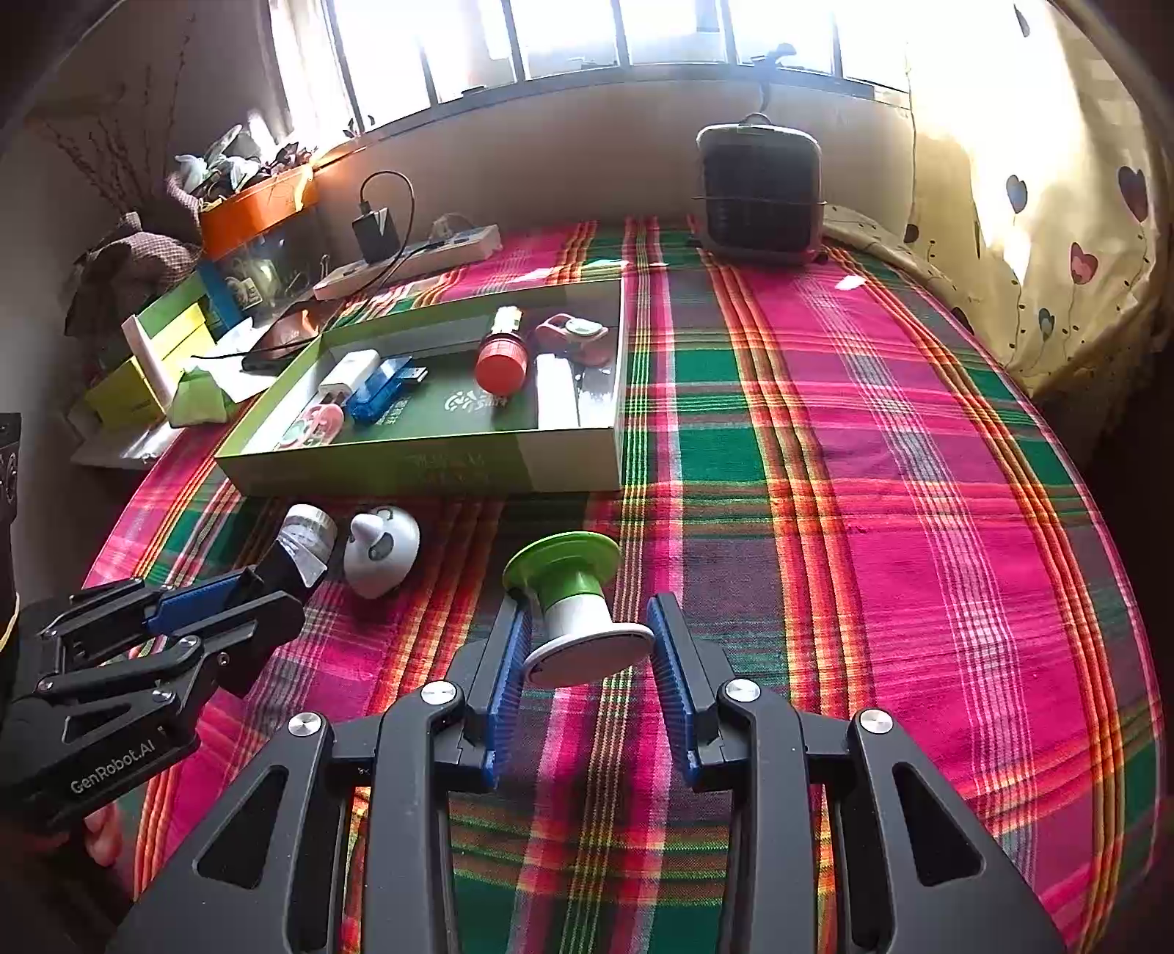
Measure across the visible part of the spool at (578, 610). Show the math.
Real span ≈ 4.0 cm
Endpoints: (560, 532), (595, 682)
Span in the image = sqrt((595 - 560)^2 + (682 - 532)^2) = 154 px
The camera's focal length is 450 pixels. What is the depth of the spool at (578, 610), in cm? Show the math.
Depth = focal length * real span / span in the image = 450 * 4.0 / 154 = 11.7 cm
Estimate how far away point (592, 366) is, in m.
0.255
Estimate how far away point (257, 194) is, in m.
0.411
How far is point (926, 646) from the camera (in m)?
0.119
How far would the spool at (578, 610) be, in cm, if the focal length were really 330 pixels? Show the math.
Depth = focal length * real span / span in the image = 330 * 4.0 / 154 = 8.6 cm
